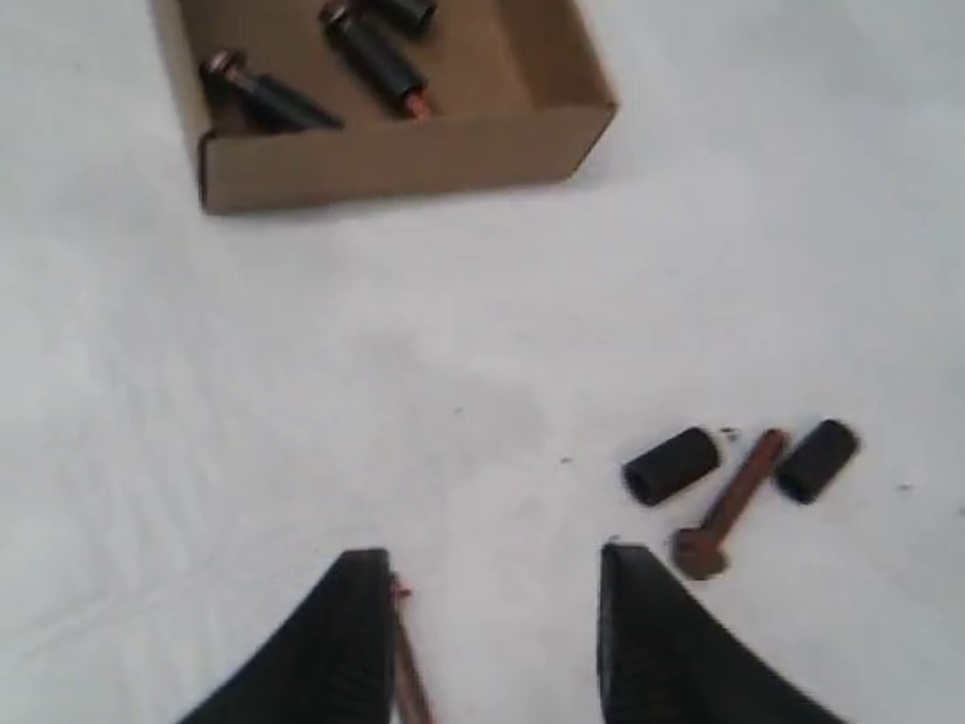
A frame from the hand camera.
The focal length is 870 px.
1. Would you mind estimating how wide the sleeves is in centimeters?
1.8 centimeters
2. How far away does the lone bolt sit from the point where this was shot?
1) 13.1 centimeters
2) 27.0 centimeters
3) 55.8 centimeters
2)
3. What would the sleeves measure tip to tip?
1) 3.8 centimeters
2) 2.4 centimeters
1)
